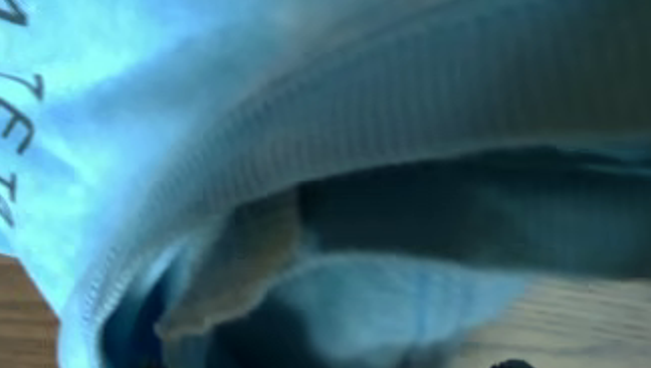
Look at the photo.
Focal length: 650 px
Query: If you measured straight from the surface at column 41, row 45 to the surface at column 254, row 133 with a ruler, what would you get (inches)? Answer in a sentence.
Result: From the surface at column 41, row 45 to the surface at column 254, row 133 it is 2.4 inches.
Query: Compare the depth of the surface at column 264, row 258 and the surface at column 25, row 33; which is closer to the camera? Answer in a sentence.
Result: Depth-wise, of the surface at column 264, row 258 and the surface at column 25, row 33, the nearer is the surface at column 264, row 258.
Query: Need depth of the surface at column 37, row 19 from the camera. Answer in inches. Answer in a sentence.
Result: The distance from the camera to the surface at column 37, row 19 is 4.9 inches.
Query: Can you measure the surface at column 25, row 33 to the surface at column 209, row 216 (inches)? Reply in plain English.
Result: Straight-line distance, the surface at column 25, row 33 to the surface at column 209, row 216: 2.5 inches.
